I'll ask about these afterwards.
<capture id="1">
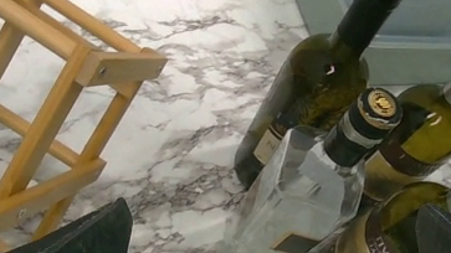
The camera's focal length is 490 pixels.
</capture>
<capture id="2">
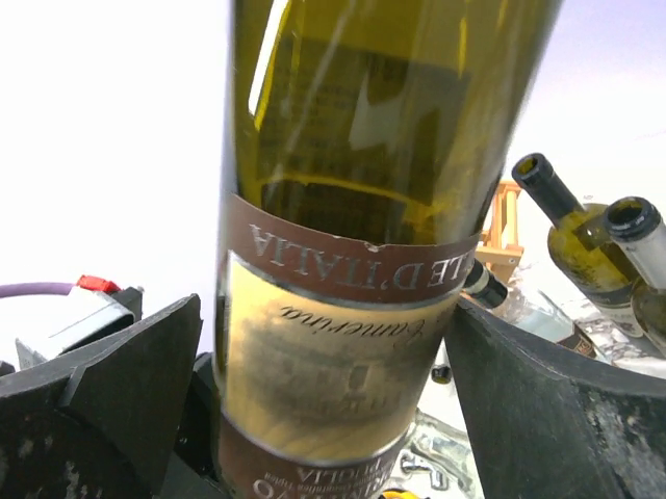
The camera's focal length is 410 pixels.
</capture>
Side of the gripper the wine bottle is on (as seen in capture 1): right
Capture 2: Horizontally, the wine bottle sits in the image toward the right.
